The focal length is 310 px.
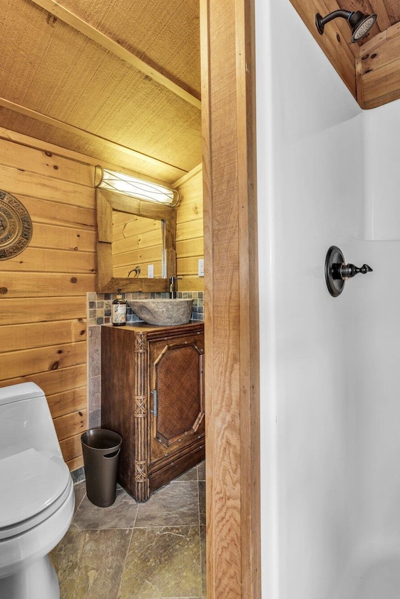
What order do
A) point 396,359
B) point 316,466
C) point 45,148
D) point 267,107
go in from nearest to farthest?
1. point 267,107
2. point 316,466
3. point 396,359
4. point 45,148

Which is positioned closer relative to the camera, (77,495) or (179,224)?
(77,495)

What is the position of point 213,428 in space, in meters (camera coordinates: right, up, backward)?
(0.03, -0.31, -0.77)

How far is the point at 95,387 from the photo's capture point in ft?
6.89

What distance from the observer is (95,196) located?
6.74 feet

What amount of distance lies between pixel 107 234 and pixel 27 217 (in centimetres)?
50

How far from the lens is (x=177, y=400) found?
2004mm

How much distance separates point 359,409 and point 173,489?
4.24 feet

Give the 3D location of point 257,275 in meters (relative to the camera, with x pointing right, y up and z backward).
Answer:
(0.13, 0.06, -0.71)

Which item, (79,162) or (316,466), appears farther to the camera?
(79,162)

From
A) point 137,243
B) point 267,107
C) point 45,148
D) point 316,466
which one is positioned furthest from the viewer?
point 137,243

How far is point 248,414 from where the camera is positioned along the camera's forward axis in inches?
27.6

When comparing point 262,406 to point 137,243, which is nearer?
point 262,406

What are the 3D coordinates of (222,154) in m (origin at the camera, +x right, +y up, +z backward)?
(0.05, 0.35, -0.72)

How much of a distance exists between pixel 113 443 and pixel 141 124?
1.96m

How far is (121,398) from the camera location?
1921mm

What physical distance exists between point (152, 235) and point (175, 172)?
1.71ft

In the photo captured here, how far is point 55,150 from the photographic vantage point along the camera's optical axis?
1.84 metres

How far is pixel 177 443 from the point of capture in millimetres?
2017

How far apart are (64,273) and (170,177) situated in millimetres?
1139

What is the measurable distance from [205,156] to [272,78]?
0.22 meters

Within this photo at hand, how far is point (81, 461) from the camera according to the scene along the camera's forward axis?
2041 mm

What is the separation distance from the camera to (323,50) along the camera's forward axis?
1.01 m
